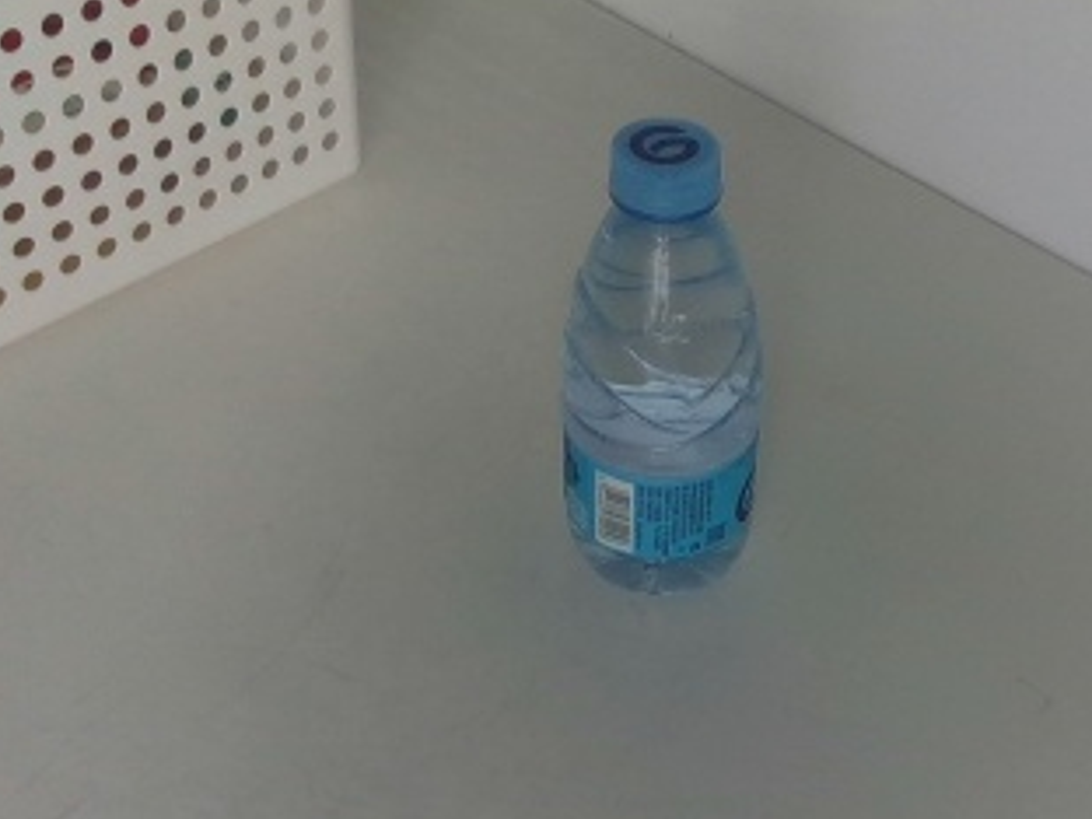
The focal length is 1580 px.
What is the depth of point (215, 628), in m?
0.527
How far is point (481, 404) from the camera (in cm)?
60.9
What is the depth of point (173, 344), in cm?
62.0
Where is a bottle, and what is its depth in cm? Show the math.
Location: (663, 372)
Opposite edges: (565, 355), (761, 355)
Apparent size = 761 - 565 = 196 px
True size ≈ 6.2 cm
Depth = focal length · true size / apparent size = 1580 · 6.2 / 196 = 50.0 cm
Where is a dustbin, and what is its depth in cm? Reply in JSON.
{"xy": [26, 145], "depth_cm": 55.9}
